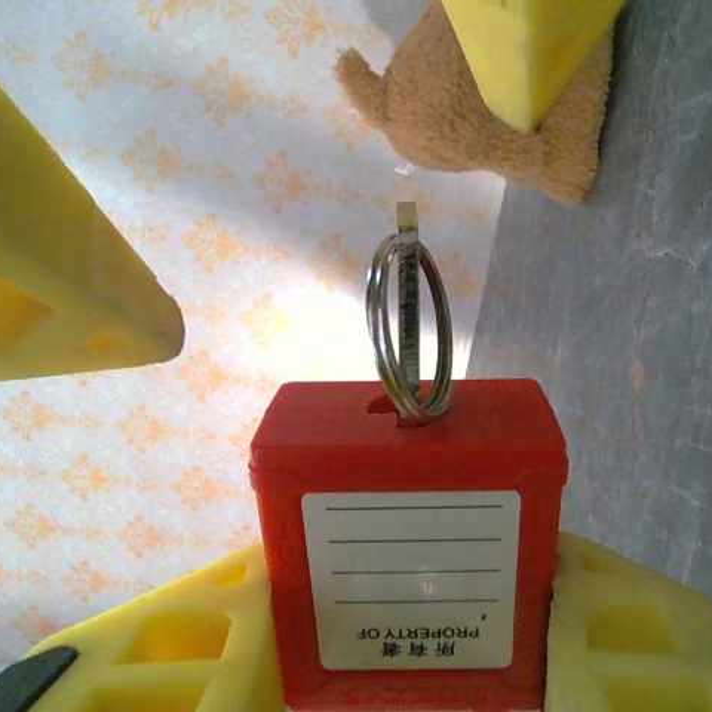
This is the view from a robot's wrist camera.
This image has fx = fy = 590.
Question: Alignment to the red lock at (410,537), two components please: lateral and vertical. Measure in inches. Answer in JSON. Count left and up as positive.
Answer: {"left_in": 0.0, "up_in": 0.8}

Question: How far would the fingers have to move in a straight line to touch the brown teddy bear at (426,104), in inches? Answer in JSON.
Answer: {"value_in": 12.1}

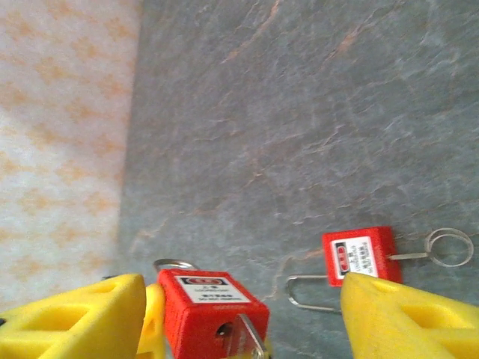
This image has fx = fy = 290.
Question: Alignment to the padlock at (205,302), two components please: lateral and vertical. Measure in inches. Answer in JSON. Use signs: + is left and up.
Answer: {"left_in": 0.6, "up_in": -0.8}

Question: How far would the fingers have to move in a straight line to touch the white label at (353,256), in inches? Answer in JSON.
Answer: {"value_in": 5.2}

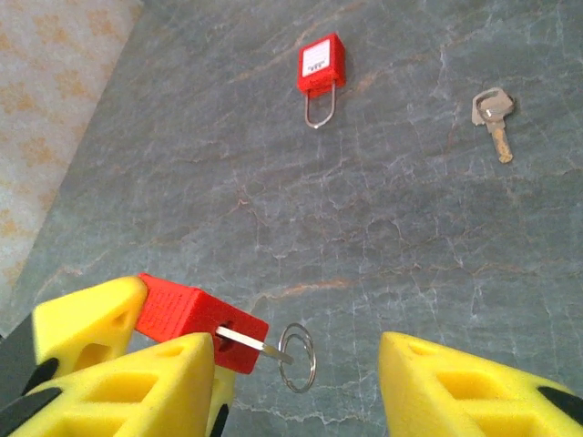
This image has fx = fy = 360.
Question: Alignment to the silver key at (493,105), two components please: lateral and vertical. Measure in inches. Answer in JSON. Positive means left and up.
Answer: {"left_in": -4.9, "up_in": 1.5}

